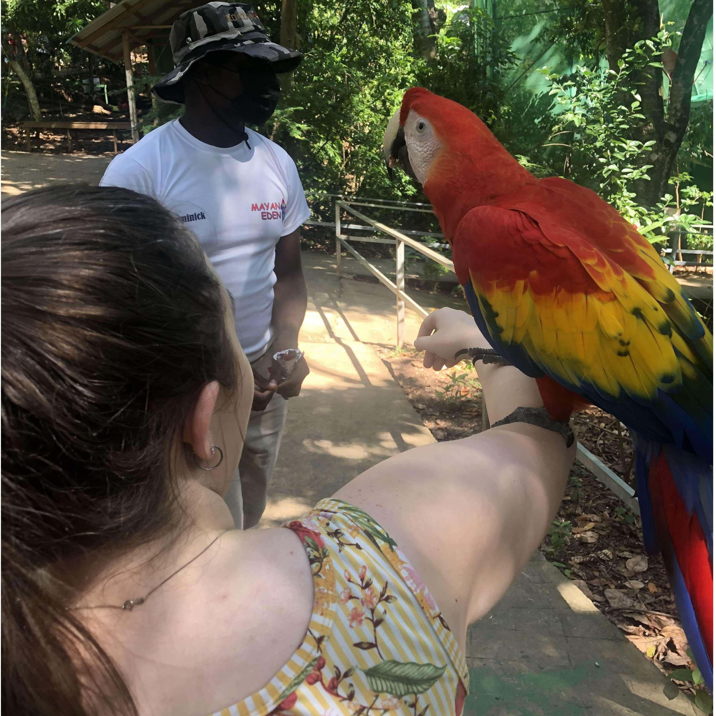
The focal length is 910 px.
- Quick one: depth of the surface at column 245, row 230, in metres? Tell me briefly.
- Approximately 1.80 m.
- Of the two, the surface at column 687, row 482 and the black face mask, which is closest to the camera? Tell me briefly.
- The surface at column 687, row 482, I think.
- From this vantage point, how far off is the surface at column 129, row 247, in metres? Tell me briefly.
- 0.90 m from the camera.
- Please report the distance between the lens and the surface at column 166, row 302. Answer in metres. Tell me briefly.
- 0.91 m or so.
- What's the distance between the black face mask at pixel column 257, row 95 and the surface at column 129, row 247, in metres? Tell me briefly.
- roughly 1.05 m
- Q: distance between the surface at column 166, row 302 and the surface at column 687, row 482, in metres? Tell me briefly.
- Best guess: 0.92 m.
